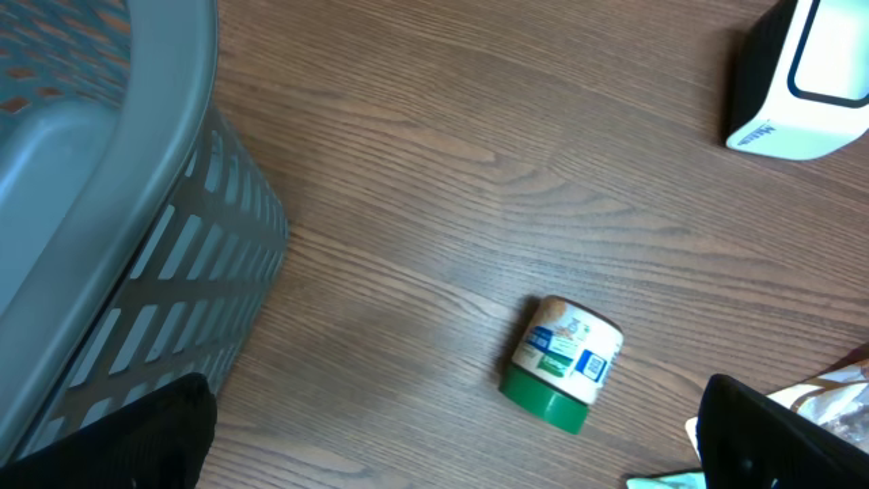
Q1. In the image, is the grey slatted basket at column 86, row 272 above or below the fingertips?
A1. Above

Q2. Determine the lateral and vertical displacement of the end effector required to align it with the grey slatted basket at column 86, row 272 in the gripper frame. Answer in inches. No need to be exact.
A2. Left 3 in and up 1 in

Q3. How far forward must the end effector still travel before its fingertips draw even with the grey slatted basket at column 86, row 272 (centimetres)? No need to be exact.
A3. 1 cm

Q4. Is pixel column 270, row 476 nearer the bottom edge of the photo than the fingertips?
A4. Yes

